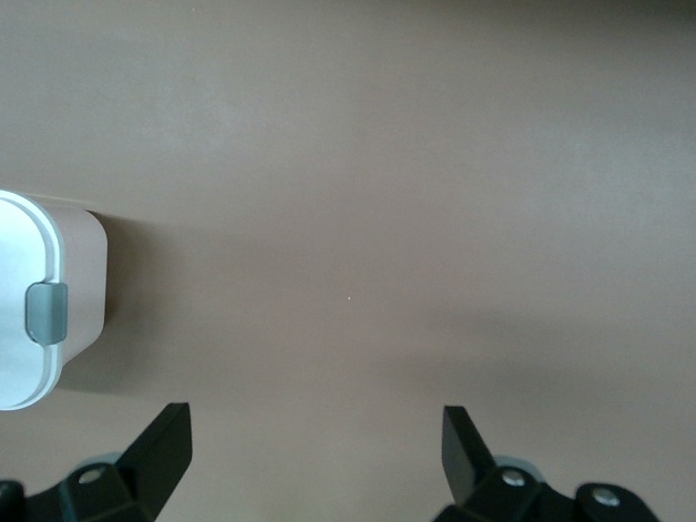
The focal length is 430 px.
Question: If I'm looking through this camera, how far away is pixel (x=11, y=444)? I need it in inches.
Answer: roughly 25.0 in

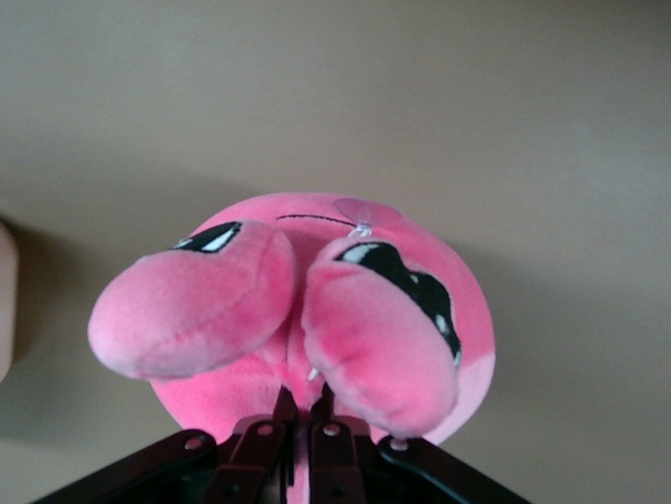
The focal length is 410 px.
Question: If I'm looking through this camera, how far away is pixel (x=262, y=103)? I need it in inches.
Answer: roughly 14.1 in

